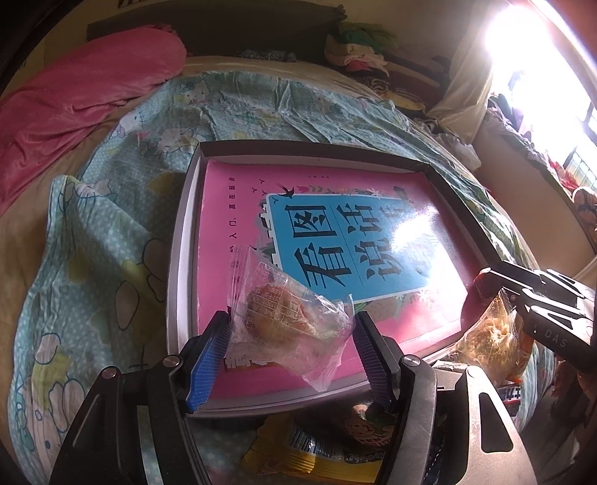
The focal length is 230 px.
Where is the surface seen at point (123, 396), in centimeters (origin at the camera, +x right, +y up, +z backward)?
(-5.8, -4.8, -5.1)

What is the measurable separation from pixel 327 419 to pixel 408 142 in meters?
0.56

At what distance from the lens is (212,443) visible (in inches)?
3.14

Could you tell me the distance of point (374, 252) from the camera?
18.8cm

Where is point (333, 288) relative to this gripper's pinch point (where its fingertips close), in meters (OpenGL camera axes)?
(0.028, 0.012, -0.031)

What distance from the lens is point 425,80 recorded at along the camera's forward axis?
1.13 meters

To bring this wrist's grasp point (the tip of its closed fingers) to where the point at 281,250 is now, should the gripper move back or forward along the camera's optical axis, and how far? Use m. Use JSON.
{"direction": "forward", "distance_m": 0.043}

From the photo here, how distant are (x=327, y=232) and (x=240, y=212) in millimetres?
75

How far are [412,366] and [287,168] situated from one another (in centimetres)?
22.2

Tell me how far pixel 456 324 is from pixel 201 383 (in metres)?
0.20

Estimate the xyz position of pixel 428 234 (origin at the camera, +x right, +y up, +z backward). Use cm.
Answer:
(14.5, 2.3, -21.9)

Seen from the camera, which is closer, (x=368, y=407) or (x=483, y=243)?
(x=368, y=407)

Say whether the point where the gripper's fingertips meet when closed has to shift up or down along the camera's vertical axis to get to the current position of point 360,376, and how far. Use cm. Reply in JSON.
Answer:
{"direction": "down", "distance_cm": 3.8}

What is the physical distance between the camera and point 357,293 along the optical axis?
0.531 feet

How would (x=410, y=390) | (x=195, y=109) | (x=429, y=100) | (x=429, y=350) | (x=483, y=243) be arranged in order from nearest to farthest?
1. (x=410, y=390)
2. (x=429, y=350)
3. (x=483, y=243)
4. (x=195, y=109)
5. (x=429, y=100)

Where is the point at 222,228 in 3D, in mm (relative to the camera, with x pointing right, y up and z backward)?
(-56, 22, -175)

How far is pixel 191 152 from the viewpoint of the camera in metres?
0.23

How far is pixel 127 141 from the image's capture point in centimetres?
24.8

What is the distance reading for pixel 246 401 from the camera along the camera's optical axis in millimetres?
99

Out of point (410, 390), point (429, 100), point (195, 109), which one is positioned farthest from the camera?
point (429, 100)

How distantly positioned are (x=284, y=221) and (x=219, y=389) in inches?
5.42

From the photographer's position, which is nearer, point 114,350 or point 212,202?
point 114,350

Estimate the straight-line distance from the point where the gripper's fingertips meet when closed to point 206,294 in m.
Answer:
0.06

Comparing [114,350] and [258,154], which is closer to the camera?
[114,350]

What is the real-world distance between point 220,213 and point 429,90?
6.217ft

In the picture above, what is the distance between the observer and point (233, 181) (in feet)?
0.68

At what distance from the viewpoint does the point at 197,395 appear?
64 millimetres
